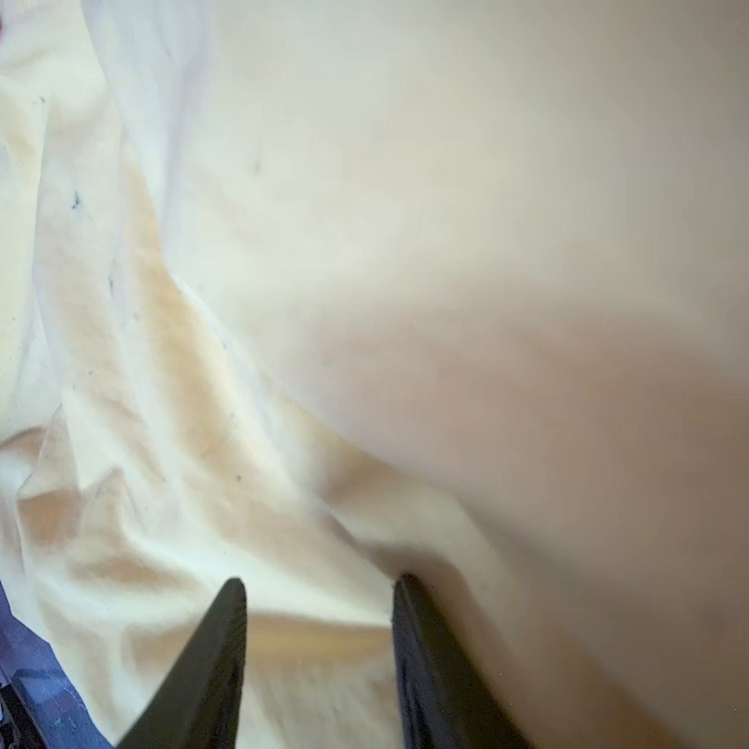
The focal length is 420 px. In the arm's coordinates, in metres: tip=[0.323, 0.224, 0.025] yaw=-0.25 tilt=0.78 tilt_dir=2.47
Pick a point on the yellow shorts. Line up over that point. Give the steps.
Yellow shorts: at (177, 325)
Spot straight below the gripper: (340, 579)
Gap right in the picture ≈ -0.053 m
Gap up in the picture ≈ 0.056 m
Picture right, in the arm's axes = (cos(yaw), sin(yaw)) = (cos(-0.25), sin(-0.25)) = (0.969, -0.247)
Picture up, in the arm's axes = (-sin(yaw), cos(yaw)) = (0.247, 0.969)
Move = gap right × picture right + gap up × picture up = -0.053 × (0.969, -0.247) + 0.056 × (0.247, 0.969) = (-0.038, 0.067) m
Goal = tip + move = (0.323, 0.224) + (-0.038, 0.067) = (0.285, 0.291) m
Length of the move = √((-0.038)² + 0.067²) = 0.077 m
Lined up before moving (within 0.02 m)? 0.077 ≥ 0.02, so no
